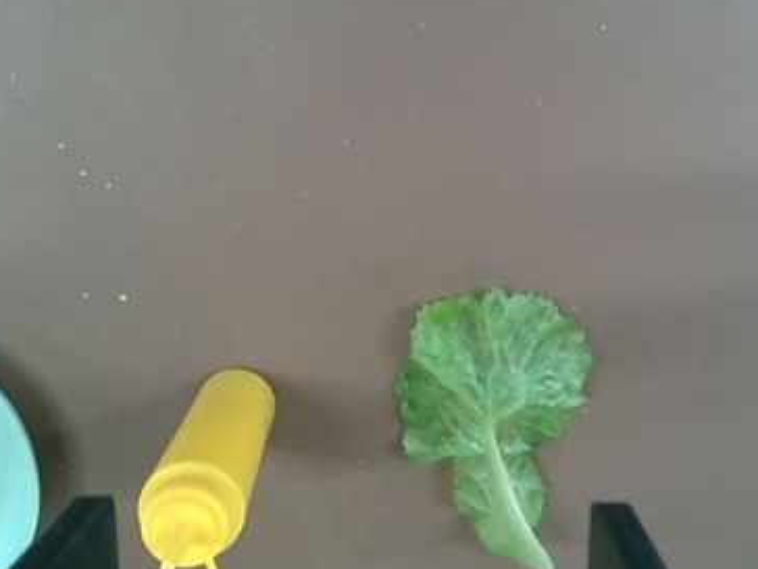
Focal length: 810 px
<question>I need the approach-axis distance from the fingertips to the lettuce seen at (498, 367).
A: 1.04 m B: 0.17 m C: 0.57 m D: 0.31 m</question>
<answer>D</answer>
<question>How far in front of the end effector tip, along its axis, is the bottle seen at (196, 488)?
A: 0.18 m B: 0.02 m C: 0.09 m D: 0.04 m</question>
<answer>A</answer>
<question>does the gripper need to shift left to line up with the lettuce seen at (498, 367)
A: Yes B: No</question>
<answer>B</answer>
<question>What's the sideways correction so the jaws line up with the bottle seen at (196, 488)?
A: 0.08 m left B: 0.08 m right</question>
<answer>A</answer>
